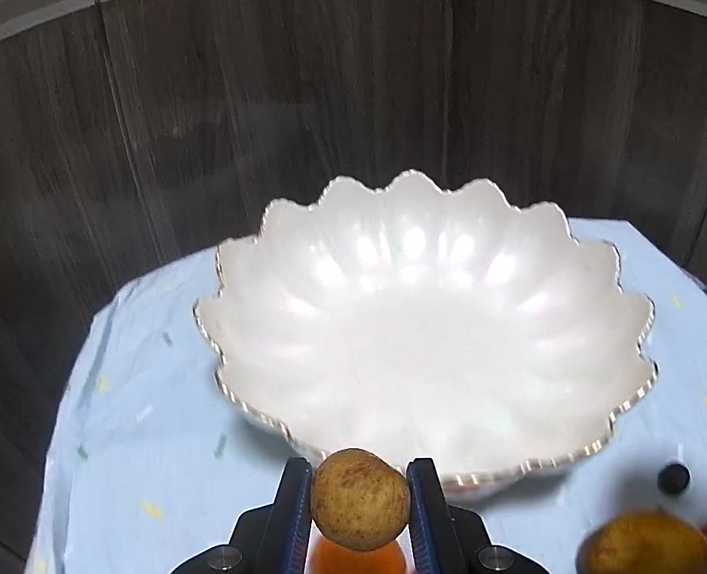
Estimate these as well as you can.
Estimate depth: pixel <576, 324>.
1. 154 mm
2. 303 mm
2
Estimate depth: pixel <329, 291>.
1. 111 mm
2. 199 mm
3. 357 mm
3
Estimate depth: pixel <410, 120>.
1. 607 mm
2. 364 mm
1
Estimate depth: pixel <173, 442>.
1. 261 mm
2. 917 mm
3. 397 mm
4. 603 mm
1
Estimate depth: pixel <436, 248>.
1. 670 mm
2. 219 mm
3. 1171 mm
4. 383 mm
4
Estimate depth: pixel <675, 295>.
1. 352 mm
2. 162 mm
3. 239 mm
1
